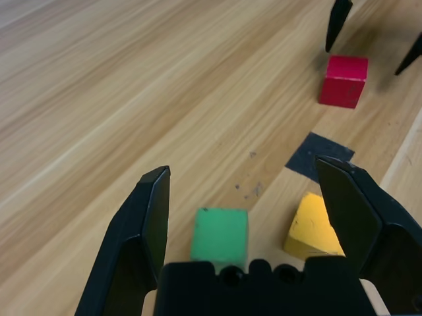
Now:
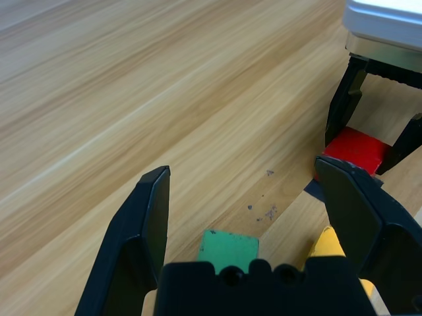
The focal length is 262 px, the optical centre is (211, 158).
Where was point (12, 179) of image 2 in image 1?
[4, 187]
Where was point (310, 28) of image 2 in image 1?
[279, 18]
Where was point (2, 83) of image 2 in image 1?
out of view
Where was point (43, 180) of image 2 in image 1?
[35, 184]
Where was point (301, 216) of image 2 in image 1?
[285, 190]
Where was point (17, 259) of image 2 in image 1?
[19, 260]
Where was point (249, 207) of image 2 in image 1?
[237, 186]
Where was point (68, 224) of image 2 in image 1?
[66, 222]
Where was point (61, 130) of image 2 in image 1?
[48, 136]
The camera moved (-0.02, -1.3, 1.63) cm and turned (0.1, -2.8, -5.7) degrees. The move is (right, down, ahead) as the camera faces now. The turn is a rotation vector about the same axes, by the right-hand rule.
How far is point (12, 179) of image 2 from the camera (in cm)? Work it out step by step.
In image 1: (4, 187)
Lens distortion: small
With the camera's turn undone = (4, 187) rotated by (-0.1, 2.8, 5.7) degrees = (22, 167)
Parallax in y = 167 − 179 = -12 px
Pixels from centre = 167 − 158 = 9 px
Depth = (focal length × move down − pixels from centre × move ahead) / parallax = (262 × (-1.3) − 9 × 1.63) / (-12) = (-340.6 − 14.67) / (-12) = -355.27 / (-12) = 29.6 cm
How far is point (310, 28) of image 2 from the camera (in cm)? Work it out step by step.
In image 1: (279, 18)
Lens distortion: small
With the camera's turn undone = (279, 18) rotated by (-0.1, 2.8, 5.7) degrees = (307, 25)
Parallax in x = 307 − 310 = -3 px, too small to triangulate
Estimated depth ≈ 39.5 cm
